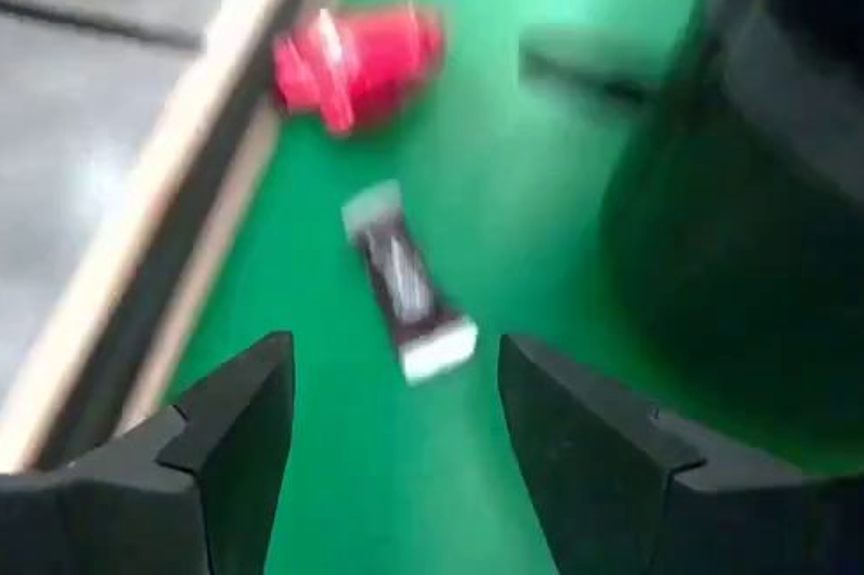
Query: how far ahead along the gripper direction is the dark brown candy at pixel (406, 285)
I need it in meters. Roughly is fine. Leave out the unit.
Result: 0.13
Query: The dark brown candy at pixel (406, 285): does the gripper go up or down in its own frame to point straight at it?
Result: down
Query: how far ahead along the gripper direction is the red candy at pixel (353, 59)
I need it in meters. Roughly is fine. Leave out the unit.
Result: 0.21
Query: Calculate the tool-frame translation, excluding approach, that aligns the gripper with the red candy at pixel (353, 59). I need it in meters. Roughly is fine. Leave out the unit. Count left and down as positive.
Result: 0.01, -0.05
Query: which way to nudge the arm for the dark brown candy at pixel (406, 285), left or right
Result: right
